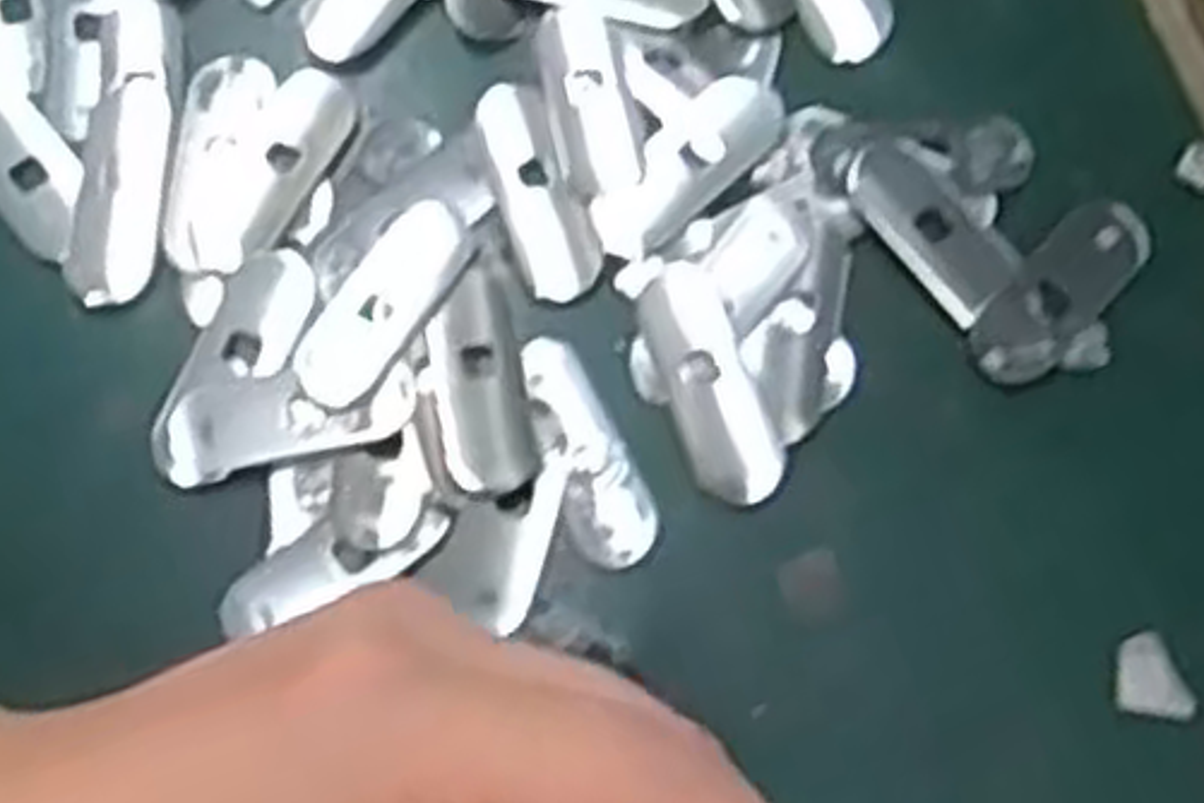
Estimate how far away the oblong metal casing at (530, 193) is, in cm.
37.0
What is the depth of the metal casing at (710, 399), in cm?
35.5
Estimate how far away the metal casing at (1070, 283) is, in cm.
36.3
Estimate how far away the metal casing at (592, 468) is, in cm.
35.0
